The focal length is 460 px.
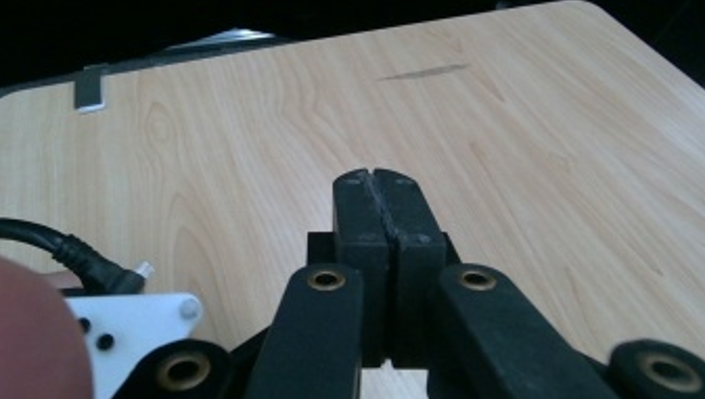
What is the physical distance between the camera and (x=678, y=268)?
30.4 cm

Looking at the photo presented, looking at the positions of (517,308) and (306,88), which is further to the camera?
(306,88)

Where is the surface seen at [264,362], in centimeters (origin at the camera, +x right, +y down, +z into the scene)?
(-1.1, 2.0, 5.5)

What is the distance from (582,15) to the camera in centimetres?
48.3

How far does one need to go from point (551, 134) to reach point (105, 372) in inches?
13.89

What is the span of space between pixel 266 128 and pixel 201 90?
0.070 meters

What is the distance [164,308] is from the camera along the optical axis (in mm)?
129

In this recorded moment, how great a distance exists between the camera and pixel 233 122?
34.9cm

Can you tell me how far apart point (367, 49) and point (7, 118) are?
29.9cm

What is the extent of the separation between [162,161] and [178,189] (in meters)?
0.029

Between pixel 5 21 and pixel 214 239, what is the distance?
2.572 feet

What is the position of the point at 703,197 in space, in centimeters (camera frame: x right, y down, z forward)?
(26.0, -0.2, 34.4)

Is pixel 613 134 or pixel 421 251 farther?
pixel 613 134

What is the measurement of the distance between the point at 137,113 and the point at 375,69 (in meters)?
0.202

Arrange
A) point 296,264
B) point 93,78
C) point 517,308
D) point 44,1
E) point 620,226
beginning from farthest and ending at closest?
point 44,1
point 93,78
point 620,226
point 296,264
point 517,308

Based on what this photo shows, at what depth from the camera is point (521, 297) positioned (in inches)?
2.71

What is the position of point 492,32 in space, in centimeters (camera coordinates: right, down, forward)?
(13.9, -16.6, 45.0)

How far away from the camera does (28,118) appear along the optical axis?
33.4 cm

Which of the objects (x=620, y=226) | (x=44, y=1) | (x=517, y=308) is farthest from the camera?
(x=44, y=1)

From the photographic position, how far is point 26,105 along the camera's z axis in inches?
13.43

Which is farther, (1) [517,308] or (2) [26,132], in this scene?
(2) [26,132]

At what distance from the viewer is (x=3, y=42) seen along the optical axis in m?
0.790

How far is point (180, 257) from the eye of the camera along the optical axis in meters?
0.278
